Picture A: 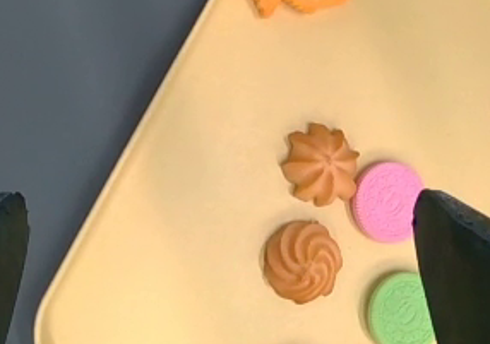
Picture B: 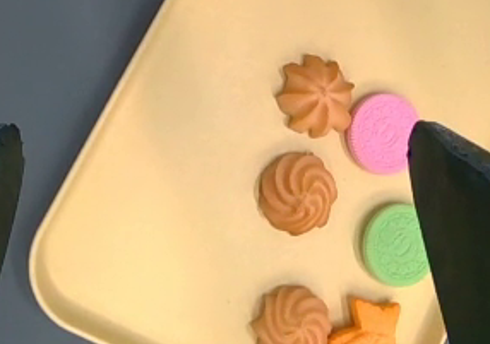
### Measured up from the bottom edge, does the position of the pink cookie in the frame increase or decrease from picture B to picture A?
decrease

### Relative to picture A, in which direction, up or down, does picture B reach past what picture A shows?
down

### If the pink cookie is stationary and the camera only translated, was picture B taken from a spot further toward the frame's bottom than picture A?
yes

